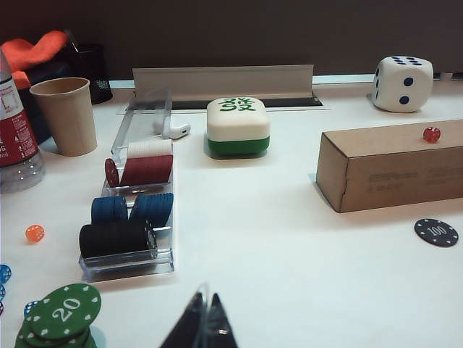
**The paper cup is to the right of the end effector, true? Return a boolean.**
False

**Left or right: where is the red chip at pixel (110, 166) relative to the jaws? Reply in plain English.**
Left, I think.

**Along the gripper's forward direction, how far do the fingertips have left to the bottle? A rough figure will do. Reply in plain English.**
That'd be 27 centimetres.

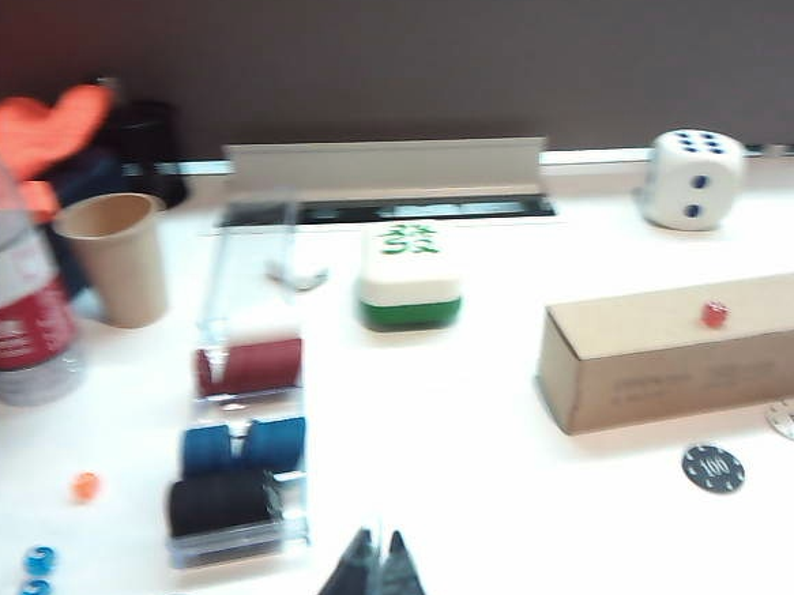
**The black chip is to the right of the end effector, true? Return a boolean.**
True

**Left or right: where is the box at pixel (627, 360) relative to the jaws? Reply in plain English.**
Right, I think.

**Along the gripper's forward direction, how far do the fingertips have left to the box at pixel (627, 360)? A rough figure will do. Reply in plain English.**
That'd be 27 centimetres.

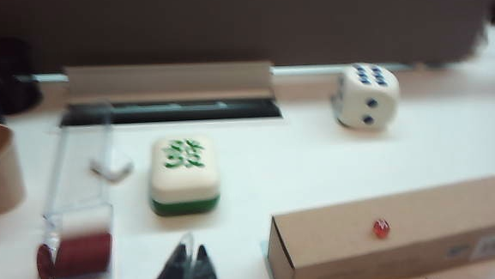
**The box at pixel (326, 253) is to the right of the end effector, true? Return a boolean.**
True

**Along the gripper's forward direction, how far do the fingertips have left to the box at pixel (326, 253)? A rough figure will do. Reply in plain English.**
That'd be 20 centimetres.

